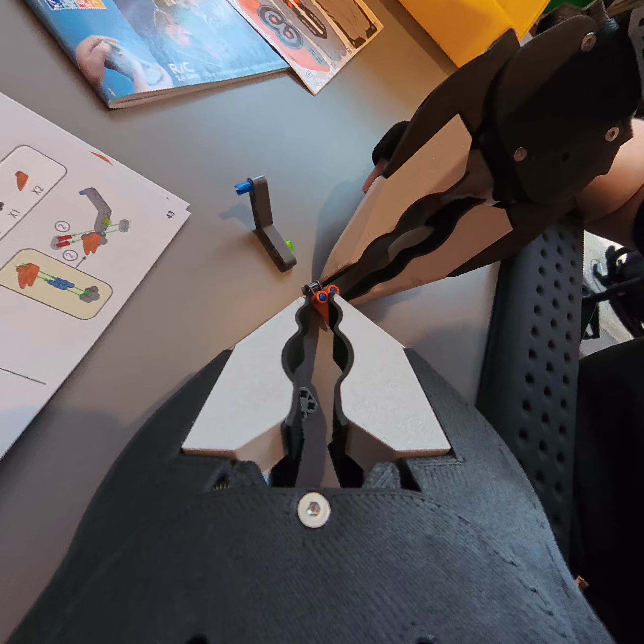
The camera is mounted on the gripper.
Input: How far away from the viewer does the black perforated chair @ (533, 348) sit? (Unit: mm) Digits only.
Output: 220
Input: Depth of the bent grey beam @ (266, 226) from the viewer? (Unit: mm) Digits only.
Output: 154
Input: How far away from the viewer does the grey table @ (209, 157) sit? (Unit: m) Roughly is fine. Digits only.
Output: 0.15
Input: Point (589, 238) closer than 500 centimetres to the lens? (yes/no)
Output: Yes
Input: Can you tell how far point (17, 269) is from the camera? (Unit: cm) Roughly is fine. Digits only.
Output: 11
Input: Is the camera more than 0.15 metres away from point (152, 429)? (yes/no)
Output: No
